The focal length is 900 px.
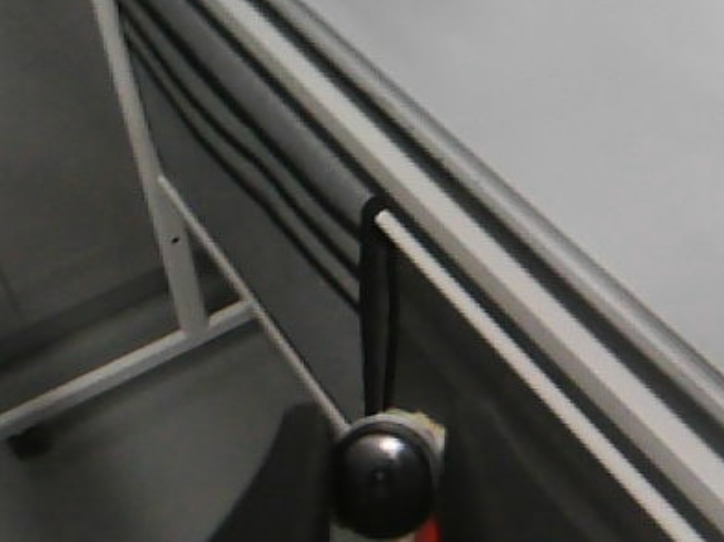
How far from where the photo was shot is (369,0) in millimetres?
428

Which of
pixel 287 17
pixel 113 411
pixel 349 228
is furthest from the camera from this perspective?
pixel 113 411

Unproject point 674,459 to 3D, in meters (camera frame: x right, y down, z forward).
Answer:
(0.127, 0.077, 0.370)

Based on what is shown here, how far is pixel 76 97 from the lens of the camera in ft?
3.381

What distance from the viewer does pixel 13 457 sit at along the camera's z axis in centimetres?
129.1

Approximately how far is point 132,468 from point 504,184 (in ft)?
3.315

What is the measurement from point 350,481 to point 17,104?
991mm

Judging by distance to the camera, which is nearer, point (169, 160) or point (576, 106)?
point (576, 106)

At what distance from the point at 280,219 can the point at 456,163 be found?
27.9 centimetres

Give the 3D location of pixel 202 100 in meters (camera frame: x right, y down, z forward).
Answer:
(-0.123, -0.132, 0.701)

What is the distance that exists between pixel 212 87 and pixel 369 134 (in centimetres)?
22.5

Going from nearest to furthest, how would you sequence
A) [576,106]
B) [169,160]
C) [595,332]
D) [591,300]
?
[576,106]
[591,300]
[595,332]
[169,160]

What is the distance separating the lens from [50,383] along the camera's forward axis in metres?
1.317

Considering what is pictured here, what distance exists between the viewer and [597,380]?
1.287ft

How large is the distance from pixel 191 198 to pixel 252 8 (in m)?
0.358

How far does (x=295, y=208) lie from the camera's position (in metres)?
0.637

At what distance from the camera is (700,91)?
0.902 ft

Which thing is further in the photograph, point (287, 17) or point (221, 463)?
point (221, 463)

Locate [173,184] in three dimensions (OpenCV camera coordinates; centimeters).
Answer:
(-20.0, -9.3, 96.6)

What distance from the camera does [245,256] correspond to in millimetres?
823

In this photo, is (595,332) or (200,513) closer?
(595,332)

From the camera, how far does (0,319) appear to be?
1.243 m

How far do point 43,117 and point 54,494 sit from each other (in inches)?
20.77
